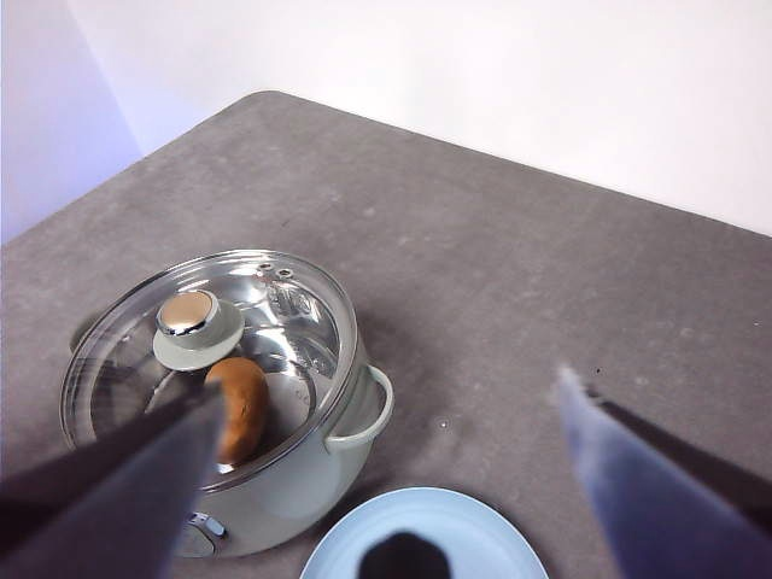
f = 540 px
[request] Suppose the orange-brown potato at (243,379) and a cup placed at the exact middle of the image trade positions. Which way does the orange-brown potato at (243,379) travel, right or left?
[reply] Right
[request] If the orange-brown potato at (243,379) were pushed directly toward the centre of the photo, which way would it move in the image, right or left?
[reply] Right
